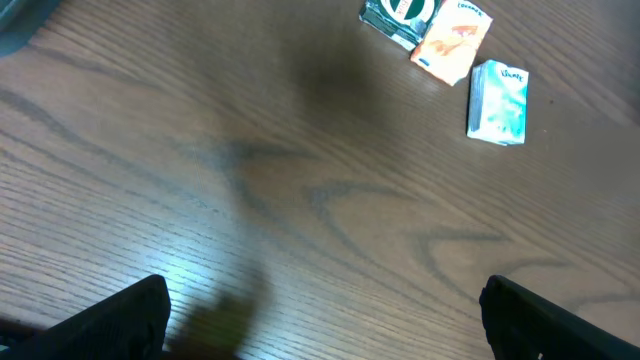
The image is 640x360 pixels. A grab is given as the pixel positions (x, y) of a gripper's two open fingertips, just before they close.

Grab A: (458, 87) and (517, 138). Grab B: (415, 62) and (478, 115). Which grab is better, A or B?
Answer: A

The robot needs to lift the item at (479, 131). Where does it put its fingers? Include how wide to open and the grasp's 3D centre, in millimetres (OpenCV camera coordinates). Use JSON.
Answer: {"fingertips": [[473, 61], [474, 147]], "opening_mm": 88, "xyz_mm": [153, -78, 326]}

